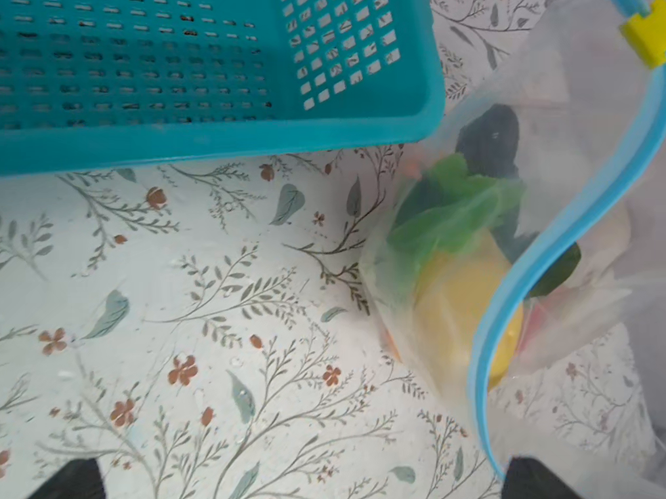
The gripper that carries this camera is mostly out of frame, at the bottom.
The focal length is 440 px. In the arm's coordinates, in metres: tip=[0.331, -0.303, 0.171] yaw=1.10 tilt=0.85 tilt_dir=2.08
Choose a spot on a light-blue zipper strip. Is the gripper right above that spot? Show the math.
Light-blue zipper strip: pixel (655, 134)
Where the gripper would land: (125, 393)
Error right in the picture ~ 0.097 m
Error up in the picture ~ 0.082 m
Picture right, in the arm's axes = (cos(yaw), sin(yaw)) = (cos(1.10), sin(1.10)) = (0.454, 0.891)
Picture up, in the arm's axes = (-sin(yaw), cos(yaw)) = (-0.891, 0.454)
Move = error right * picture right + error up * picture up = 0.097 * (0.454, 0.891) + 0.082 * (-0.891, 0.454) = (-0.029, 0.124) m
New position = tip + move = (0.331, -0.303) + (-0.029, 0.124) = (0.302, -0.179) m
Length of the move = sqrt((-0.029)**2 + 0.124**2) = 0.127 m
Lined up (within 0.02 m)? 0.127 >= 0.02, so no
